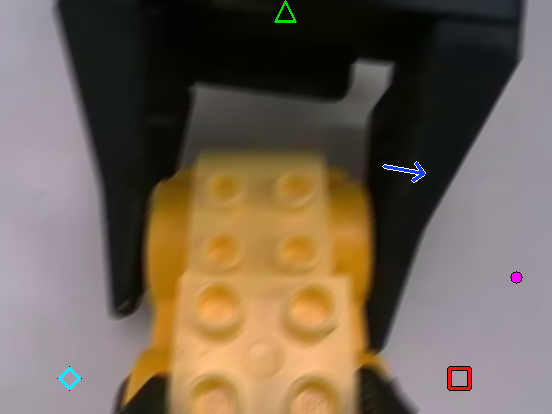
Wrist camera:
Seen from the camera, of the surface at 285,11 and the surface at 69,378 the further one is the surface at 69,378.
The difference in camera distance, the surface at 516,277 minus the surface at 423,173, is 41 mm.
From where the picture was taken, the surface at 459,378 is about 138 mm away.
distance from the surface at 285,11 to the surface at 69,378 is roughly 108 mm
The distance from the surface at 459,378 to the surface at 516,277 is 38 mm.
